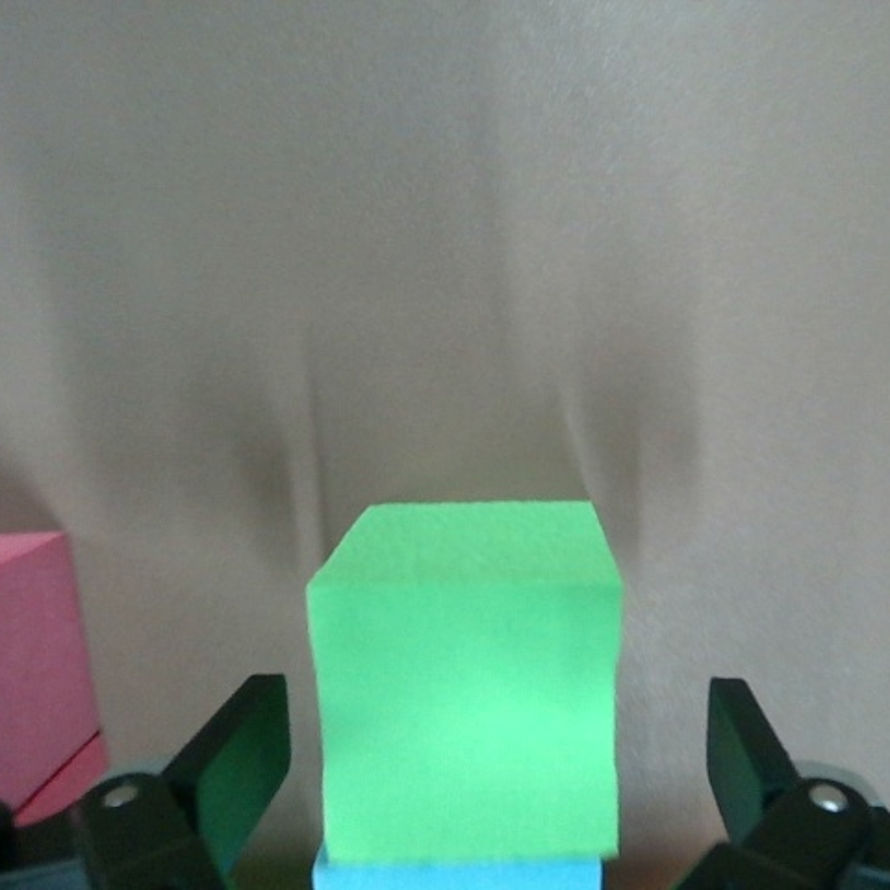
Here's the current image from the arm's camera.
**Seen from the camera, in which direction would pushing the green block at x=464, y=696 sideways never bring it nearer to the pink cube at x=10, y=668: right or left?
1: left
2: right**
2

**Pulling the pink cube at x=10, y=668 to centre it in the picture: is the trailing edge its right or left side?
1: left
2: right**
1

